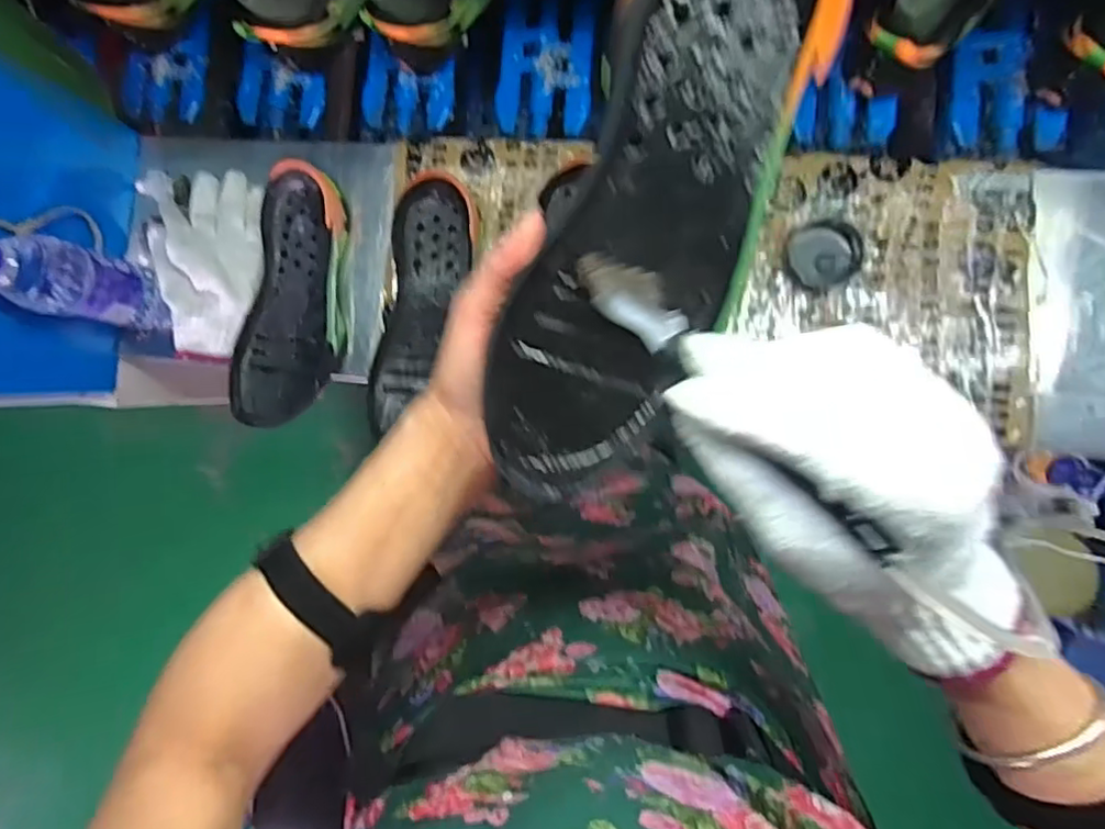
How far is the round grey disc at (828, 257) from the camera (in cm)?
61.3
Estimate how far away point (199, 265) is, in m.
0.670
